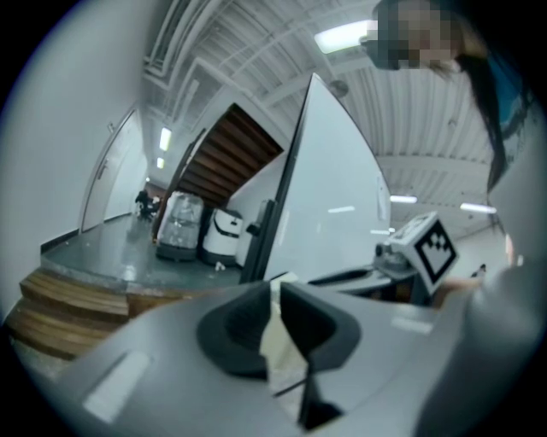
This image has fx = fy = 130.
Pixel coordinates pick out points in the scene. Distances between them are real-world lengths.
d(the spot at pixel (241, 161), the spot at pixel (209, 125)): 3.2 feet
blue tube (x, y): not in the image
